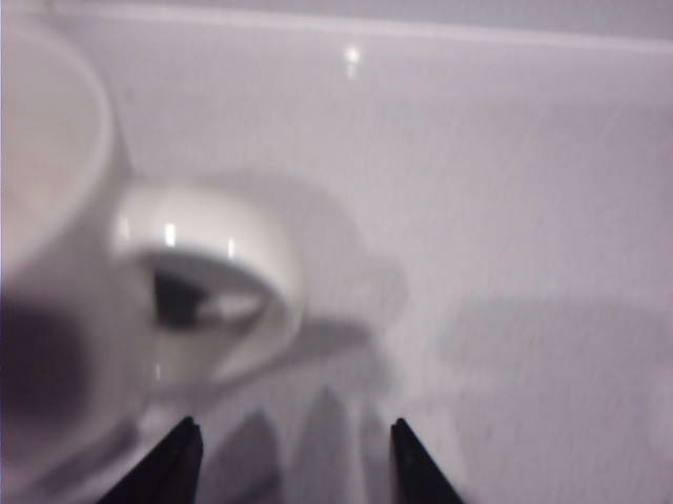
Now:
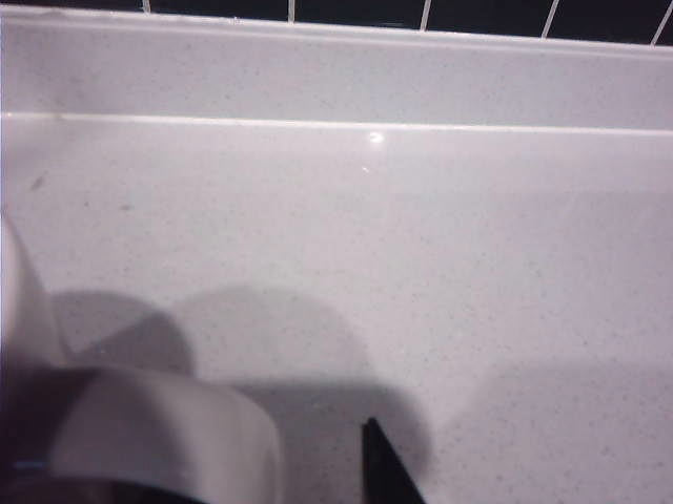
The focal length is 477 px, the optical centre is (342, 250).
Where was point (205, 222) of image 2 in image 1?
[207, 112]
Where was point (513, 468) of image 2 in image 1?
[474, 306]
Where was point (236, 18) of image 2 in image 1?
out of view
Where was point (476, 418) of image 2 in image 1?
[447, 272]
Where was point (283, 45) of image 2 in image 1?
out of view
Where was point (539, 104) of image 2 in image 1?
[519, 7]
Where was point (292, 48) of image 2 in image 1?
out of view
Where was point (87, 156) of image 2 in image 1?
[86, 49]
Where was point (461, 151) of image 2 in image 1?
[443, 52]
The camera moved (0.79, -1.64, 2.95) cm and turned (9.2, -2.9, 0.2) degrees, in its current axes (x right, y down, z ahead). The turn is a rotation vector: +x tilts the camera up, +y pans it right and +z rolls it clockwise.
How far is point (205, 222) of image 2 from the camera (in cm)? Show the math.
Match in image 1: (207, 112)
Lens distortion: small
Corrected for the turn = (207, 112) rotated by (-9.2, 2.9, -0.2) degrees = (236, 194)
Shift in x = 236 - 205 = 31 px
Pixels from centre = 236 - 342 = -106 px
Depth = (focal length * move right - pixels from centre * move ahead) / shift = (477 * 0.79 - (-106) * 2.95) / 31 = (376.83 - (-312.7)) / 31 = 689.53 / 31 = 22.2 cm
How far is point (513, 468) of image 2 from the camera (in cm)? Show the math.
Match in image 1: (474, 306)
Lens distortion: small
Corrected for the turn = (474, 306) rotated by (-9.2, 2.9, -0.2) degrees = (506, 387)
Shift in y = 387 - 468 = -81 px
Pixels from centre = 387 - 250 = 137 px
Depth = (focal length * move down - pixels from centre * move ahead) / shift = (477 * (-1.64) - 137 * 2.95) / (-81) = (-782.28 - 404.15) / (-81) = -1186.43 / (-81) = 14.6 cm
